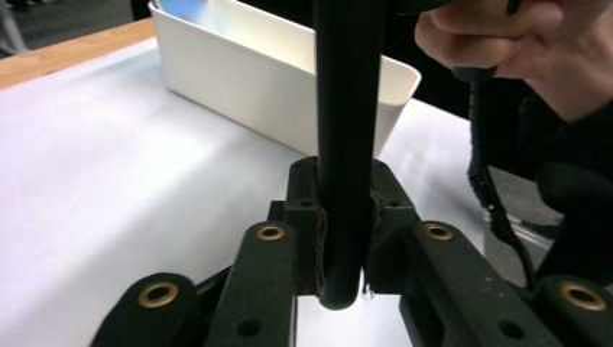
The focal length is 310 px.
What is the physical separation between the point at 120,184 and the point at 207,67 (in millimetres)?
143

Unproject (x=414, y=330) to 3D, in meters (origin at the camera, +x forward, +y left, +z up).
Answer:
(0.070, -0.024, -0.035)

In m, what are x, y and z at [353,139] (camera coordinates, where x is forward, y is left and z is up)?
(0.073, -0.011, 0.008)

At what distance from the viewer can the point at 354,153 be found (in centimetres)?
7.5

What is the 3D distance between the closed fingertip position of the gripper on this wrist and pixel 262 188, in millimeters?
188

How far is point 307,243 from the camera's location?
8.0 centimetres

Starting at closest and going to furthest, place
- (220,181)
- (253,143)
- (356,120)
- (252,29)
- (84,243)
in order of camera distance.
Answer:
(356,120) → (84,243) → (220,181) → (253,143) → (252,29)

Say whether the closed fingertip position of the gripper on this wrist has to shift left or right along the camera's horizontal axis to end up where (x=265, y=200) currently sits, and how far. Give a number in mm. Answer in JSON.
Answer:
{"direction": "left", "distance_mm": 47}

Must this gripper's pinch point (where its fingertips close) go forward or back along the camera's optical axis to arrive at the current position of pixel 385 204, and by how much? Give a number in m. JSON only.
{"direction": "back", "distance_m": 0.034}

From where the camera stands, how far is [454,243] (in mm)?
68

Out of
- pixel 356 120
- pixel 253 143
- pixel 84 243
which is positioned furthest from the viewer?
pixel 253 143

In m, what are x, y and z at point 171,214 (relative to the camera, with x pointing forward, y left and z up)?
(0.254, 0.110, -0.033)

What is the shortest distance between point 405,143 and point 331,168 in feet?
1.14

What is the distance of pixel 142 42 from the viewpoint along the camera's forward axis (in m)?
0.45

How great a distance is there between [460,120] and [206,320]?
0.50 meters

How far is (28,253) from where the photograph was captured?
0.21 meters

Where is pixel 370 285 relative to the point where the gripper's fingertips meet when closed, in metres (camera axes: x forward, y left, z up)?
(-0.029, -0.008, -0.023)

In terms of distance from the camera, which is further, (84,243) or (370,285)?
(84,243)

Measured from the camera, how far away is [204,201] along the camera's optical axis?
270mm

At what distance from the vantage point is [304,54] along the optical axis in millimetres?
369

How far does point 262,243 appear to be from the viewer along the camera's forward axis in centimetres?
6.8

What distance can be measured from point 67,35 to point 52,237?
196.8cm

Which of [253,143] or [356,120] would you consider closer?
[356,120]

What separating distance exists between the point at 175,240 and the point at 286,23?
263 millimetres

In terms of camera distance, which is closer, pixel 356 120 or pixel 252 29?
pixel 356 120

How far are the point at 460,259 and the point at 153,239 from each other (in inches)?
9.01

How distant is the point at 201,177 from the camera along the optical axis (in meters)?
0.29
